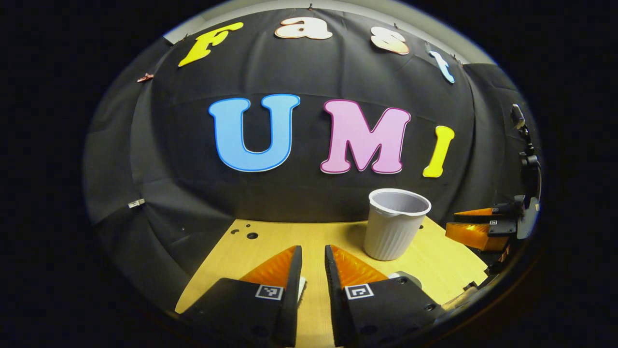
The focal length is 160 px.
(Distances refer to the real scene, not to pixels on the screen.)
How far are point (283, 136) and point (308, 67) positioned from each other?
189 millimetres

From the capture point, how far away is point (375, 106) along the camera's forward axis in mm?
301

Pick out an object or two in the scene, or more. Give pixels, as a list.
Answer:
- desktop [271,236]

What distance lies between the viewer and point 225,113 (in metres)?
0.285

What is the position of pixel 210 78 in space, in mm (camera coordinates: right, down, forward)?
(-242, -272, 242)

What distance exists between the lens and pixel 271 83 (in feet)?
0.895

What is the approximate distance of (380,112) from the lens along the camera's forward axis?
30.8 centimetres

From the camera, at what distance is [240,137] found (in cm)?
31.4

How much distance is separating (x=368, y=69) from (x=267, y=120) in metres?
0.278

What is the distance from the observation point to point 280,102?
0.287 m

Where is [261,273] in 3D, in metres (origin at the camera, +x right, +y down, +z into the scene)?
(-0.033, 0.075, 0.083)

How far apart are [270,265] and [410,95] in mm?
472

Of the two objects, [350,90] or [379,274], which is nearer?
[379,274]

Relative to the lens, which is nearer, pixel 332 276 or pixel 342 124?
pixel 332 276

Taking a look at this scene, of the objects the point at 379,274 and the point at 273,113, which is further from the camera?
the point at 273,113

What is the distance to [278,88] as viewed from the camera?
0.278 meters

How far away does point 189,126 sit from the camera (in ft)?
0.934

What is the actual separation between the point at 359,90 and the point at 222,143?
1.130ft
